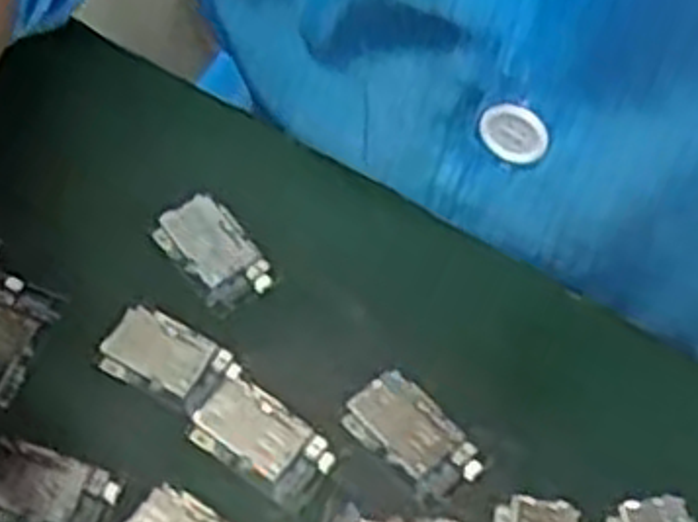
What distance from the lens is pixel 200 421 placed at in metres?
0.34

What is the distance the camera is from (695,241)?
345 millimetres

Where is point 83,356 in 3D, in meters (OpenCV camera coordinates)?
(-0.075, 0.027, 0.355)

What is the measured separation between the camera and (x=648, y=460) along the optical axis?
336 millimetres

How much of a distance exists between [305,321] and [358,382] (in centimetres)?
2.4

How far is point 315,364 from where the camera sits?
0.35 metres

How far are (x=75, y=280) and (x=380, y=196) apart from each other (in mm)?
95

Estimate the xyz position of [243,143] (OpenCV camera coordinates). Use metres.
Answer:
(-0.033, -0.036, 0.385)

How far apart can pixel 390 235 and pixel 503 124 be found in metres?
0.05

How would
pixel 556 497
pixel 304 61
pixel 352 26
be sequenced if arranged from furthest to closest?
pixel 304 61
pixel 352 26
pixel 556 497

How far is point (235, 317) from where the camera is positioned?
0.36m

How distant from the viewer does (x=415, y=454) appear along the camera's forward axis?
1.111 feet

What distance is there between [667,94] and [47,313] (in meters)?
0.18

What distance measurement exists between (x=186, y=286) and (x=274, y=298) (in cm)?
2.6

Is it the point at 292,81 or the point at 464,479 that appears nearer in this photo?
the point at 464,479

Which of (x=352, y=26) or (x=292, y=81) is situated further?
(x=292, y=81)

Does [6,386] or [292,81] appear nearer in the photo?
[6,386]

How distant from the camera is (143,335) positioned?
0.36 meters

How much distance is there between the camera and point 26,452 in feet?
1.12

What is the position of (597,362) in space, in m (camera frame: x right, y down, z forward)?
(0.070, 0.029, 0.351)

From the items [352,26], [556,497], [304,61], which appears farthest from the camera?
[304,61]

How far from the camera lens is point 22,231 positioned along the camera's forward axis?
372 mm

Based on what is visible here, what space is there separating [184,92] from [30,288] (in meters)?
0.08
